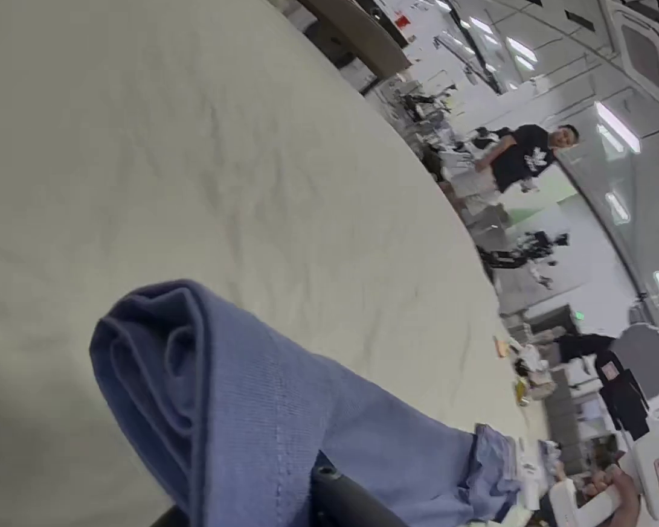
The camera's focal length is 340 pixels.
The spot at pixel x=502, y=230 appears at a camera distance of 513 cm.
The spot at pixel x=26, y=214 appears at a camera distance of 13 cm.
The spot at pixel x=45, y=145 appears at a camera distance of 15 cm.
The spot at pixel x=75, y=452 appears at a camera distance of 11 cm.
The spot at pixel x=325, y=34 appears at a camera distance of 100 cm.
